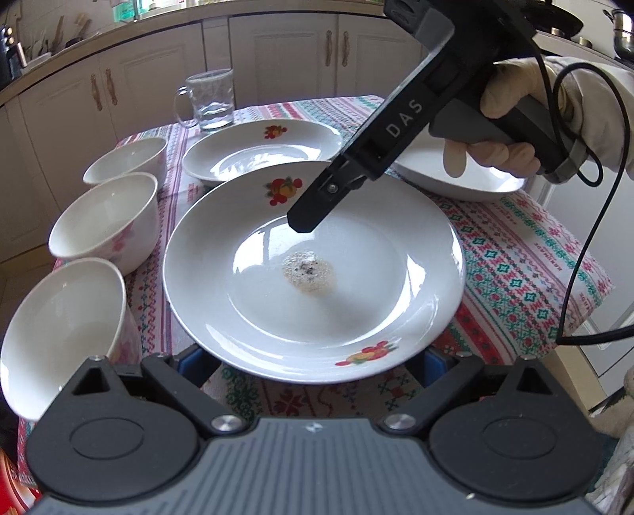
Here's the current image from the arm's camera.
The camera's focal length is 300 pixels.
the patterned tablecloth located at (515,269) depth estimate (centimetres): 20.8
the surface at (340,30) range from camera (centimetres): 79.0
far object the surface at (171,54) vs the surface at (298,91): surface at (298,91)
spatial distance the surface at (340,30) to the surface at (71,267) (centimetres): 108.2
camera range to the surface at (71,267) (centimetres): 14.6
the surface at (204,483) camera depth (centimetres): 4.1
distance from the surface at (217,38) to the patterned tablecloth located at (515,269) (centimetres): 100.7
